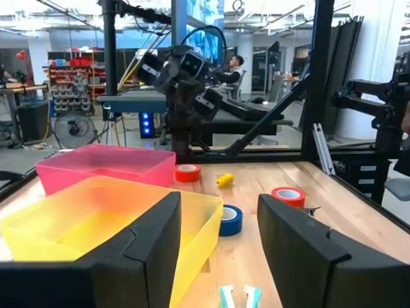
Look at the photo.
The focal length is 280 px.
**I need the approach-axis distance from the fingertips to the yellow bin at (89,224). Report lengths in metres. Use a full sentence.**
The along-axis distance from the fingertips to the yellow bin at (89,224) works out to 0.300 m.

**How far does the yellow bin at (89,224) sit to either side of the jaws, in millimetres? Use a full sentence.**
Lining my fingers up with the yellow bin at (89,224) takes a sideways move of 187 mm left.

